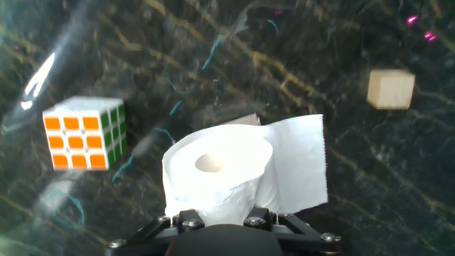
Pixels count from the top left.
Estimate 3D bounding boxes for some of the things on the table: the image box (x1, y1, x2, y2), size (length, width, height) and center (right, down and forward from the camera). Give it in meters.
rubik's cube: [43, 97, 127, 170], [0.059, 0.056, 0.054], [-0.135, 0.002, 0.321] m

